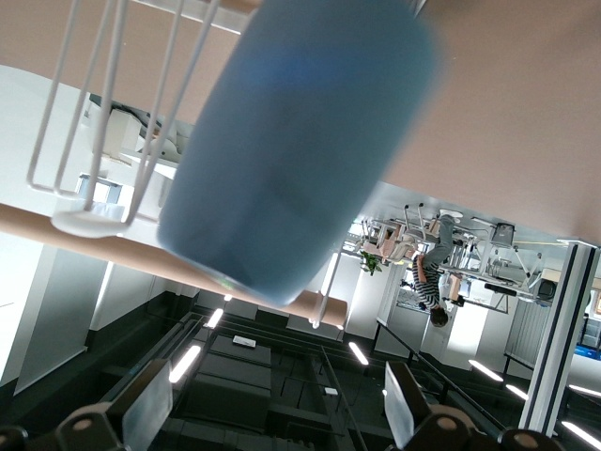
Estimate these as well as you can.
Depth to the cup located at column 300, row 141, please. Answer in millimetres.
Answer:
115
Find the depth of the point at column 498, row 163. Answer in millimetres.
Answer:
393
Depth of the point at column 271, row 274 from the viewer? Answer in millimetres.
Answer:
124
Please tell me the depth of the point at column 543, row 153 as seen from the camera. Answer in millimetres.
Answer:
334
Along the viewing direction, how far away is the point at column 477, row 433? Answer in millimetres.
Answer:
105
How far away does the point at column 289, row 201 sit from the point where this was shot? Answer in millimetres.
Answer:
118
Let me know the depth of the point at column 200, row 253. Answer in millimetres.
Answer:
121
